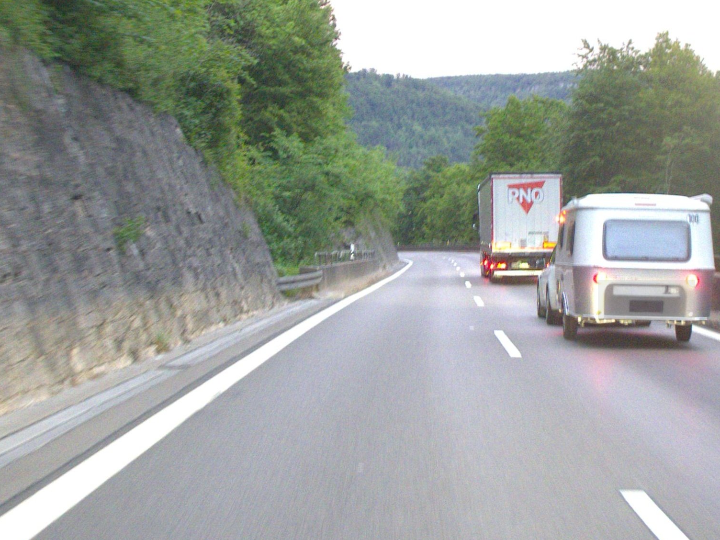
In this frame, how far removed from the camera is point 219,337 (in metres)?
24.9

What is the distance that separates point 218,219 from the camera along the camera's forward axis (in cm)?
3061

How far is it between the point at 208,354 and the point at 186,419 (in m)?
7.97

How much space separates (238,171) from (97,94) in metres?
13.0

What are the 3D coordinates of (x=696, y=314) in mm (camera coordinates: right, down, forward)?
(4644, 613, 22600)

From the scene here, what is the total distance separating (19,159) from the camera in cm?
1707

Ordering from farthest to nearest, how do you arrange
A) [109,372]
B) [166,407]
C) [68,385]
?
[109,372] → [68,385] → [166,407]

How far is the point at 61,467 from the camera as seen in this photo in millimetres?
10787

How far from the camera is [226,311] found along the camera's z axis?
27408 millimetres

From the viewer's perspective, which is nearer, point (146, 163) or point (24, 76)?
point (24, 76)

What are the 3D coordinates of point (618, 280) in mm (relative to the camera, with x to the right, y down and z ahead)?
(3558, 145, 22547)

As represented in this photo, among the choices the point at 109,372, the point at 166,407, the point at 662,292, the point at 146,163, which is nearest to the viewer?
the point at 166,407

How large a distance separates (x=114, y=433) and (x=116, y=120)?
11.7m

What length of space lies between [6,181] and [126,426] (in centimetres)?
412

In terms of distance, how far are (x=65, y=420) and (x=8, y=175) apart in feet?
11.4

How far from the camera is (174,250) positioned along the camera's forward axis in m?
24.6

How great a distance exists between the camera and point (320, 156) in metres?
79.7

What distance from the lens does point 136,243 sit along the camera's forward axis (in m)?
21.5

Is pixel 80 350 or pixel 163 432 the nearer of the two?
pixel 163 432

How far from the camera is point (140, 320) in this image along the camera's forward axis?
2007cm

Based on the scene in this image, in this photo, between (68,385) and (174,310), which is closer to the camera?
(68,385)

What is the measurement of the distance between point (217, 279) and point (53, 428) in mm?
14654

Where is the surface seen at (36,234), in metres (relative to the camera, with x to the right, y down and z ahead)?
(-3.27, -0.36, 16.62)
